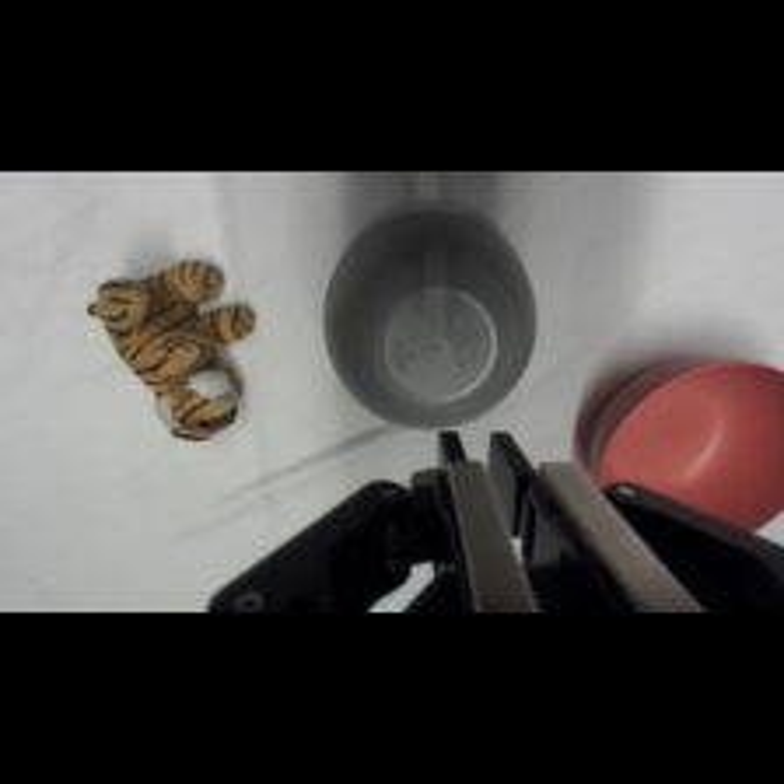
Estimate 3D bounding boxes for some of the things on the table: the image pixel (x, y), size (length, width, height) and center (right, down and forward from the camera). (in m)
- gray bowl: [428, 313], [0.157, 0.156, 0.064], [0.030, -0.053, 0.327] m
- tiger plush toy: [155, 327], [0.126, 0.082, 0.074], [-0.149, -0.030, 0.324] m

